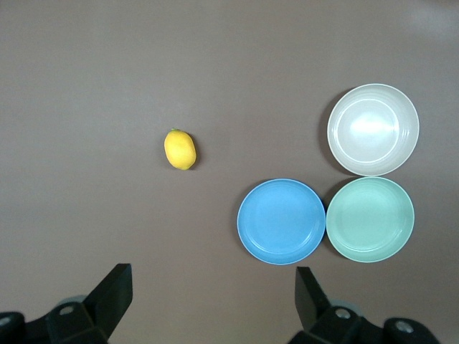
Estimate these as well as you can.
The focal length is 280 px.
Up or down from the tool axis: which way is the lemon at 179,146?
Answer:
up
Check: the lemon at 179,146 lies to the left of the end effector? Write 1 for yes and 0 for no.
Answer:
1
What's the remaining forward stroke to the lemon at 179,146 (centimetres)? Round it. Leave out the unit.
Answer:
42
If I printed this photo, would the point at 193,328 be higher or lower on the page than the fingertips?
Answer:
lower
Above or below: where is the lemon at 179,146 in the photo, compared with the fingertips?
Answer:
above
